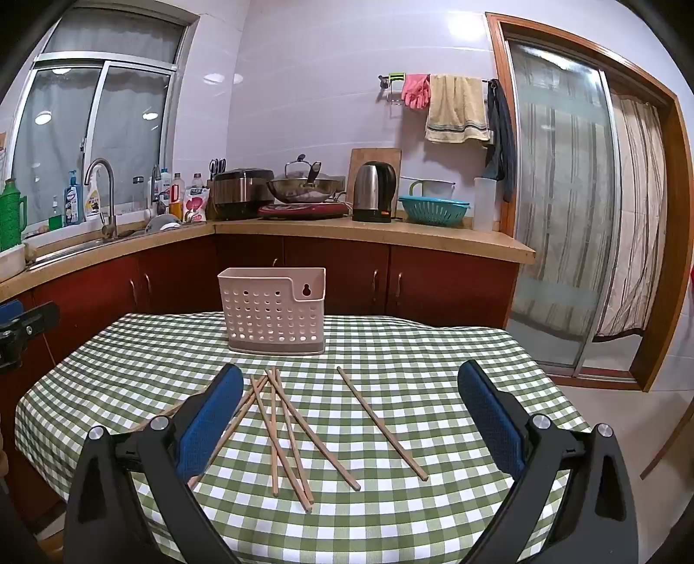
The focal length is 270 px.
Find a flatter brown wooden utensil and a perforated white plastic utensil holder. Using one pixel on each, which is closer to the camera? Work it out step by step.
Flatter brown wooden utensil: at (256, 390), depth ≈ 35.6 cm
Perforated white plastic utensil holder: at (273, 308), depth ≈ 43.9 cm
Comparison: 35.6 < 43.9
Answer: flatter brown wooden utensil
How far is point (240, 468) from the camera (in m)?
0.23
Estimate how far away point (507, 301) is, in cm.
66.9
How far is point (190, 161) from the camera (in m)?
1.31
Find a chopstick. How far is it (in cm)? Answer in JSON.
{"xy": [389, 435], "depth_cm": 29.3}
